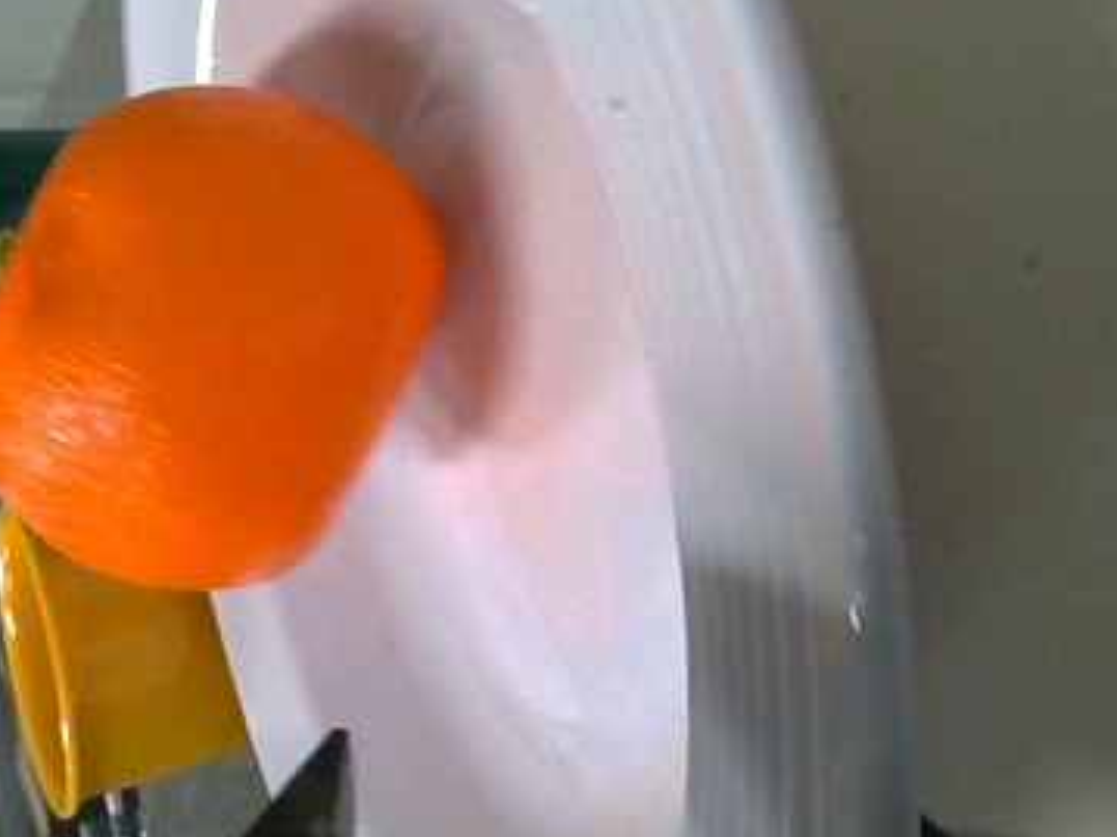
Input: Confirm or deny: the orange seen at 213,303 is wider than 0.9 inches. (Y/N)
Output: Y
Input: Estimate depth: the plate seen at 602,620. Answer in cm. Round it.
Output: around 17 centimetres
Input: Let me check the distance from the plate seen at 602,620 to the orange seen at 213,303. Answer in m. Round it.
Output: around 0.07 metres
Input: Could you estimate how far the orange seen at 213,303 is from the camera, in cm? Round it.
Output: around 16 centimetres
